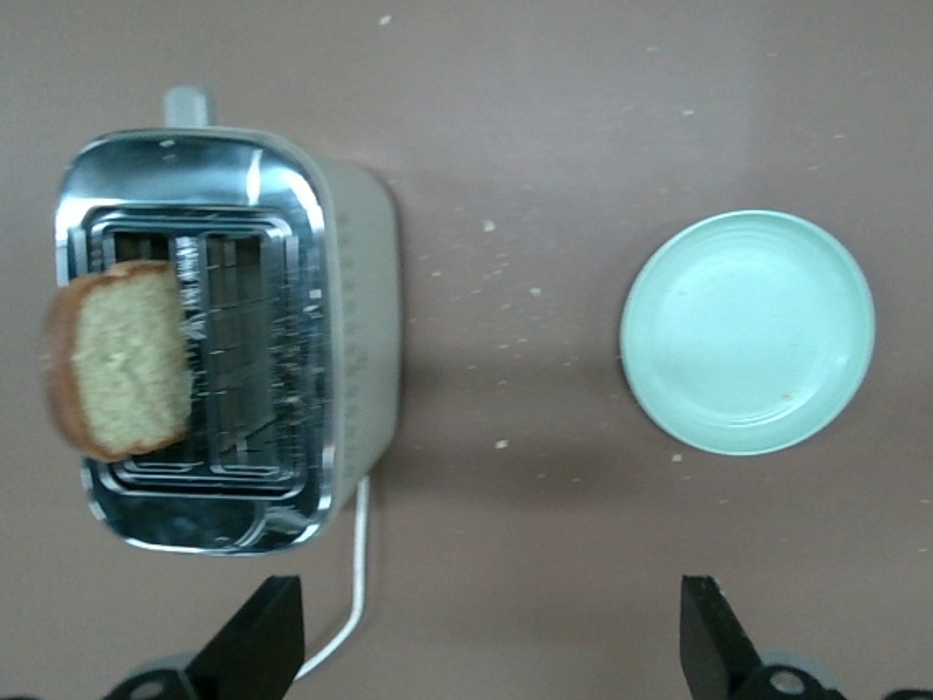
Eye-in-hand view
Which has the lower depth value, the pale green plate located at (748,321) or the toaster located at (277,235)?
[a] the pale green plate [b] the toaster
[b] the toaster
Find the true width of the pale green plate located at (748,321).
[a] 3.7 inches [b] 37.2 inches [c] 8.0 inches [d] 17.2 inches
[c] 8.0 inches
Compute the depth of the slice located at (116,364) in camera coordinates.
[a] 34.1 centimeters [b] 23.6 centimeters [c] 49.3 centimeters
[a] 34.1 centimeters
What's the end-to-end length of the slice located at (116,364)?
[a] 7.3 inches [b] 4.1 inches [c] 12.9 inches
[b] 4.1 inches
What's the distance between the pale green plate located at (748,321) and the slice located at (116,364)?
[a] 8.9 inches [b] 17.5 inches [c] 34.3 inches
[b] 17.5 inches
